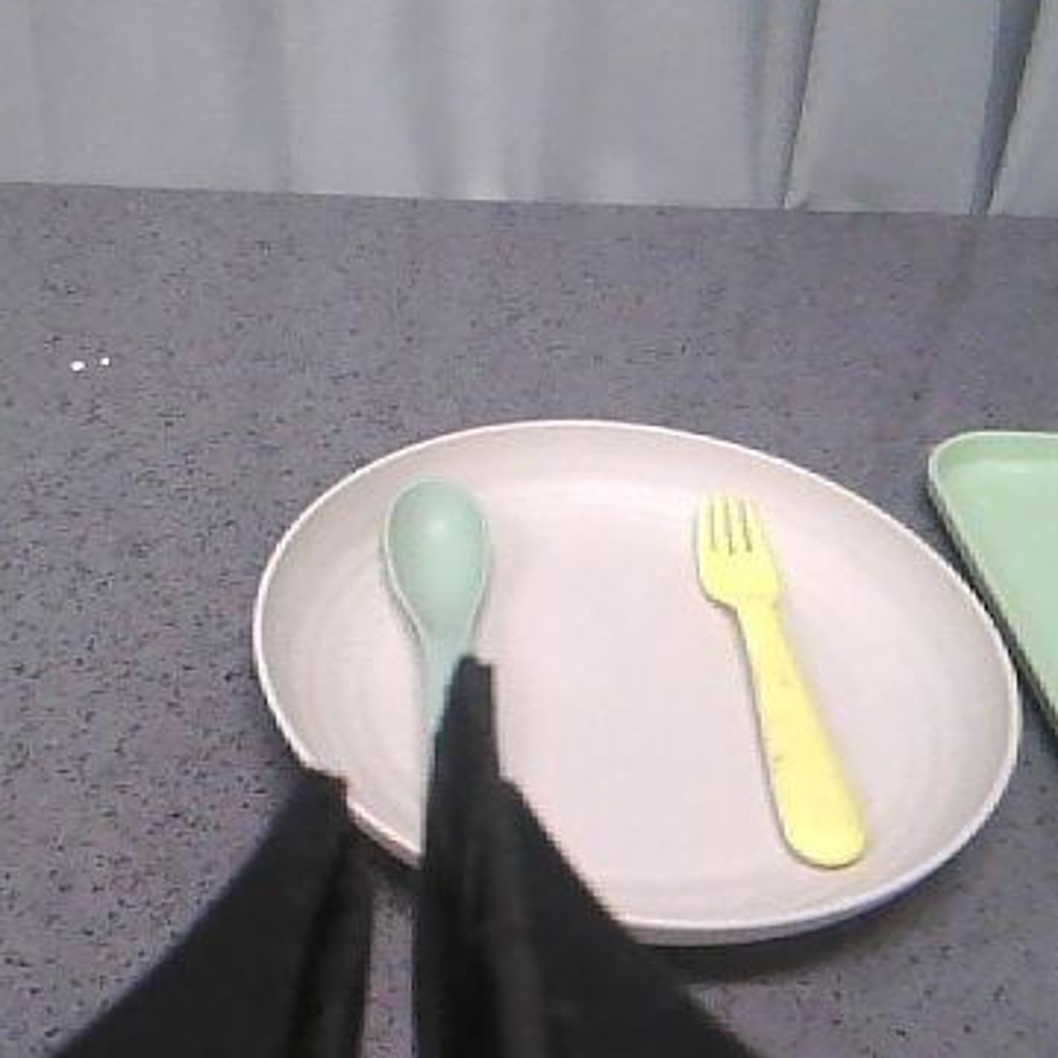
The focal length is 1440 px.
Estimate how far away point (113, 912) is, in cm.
37.7
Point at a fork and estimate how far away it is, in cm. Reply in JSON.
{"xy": [815, 806], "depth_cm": 40.3}
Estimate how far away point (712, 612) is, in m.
0.478
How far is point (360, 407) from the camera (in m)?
0.581
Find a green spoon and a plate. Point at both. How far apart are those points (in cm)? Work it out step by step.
Green spoon: pixel (436, 542), depth ≈ 47.7 cm
Plate: pixel (618, 674), depth ≈ 45.7 cm
Difference in the image plane ≈ 7.1 cm
Depth difference = 47.7 - 45.7 = 2.0 cm
Distance = √(difference in the image plane² + depth difference²) = √(7.1² + 2.0²) = 7.4 cm
